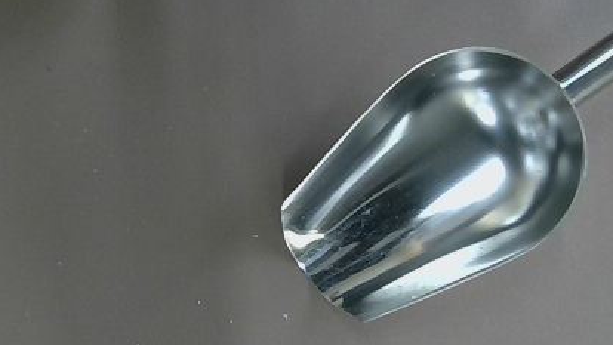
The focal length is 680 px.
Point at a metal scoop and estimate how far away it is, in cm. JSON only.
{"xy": [456, 173], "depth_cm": 31.8}
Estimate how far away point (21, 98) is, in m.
0.338
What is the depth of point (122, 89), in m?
0.339
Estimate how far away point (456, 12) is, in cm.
34.1
